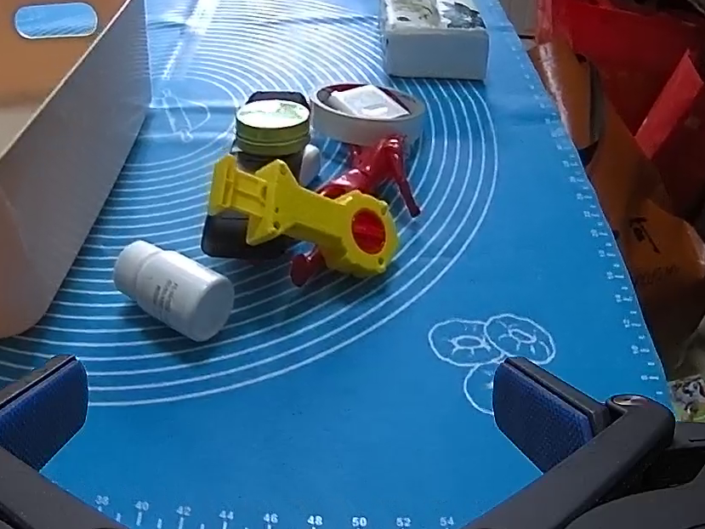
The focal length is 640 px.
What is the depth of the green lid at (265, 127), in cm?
40.6
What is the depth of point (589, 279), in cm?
36.8
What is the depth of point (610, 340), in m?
0.33
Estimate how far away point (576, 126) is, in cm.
75.4
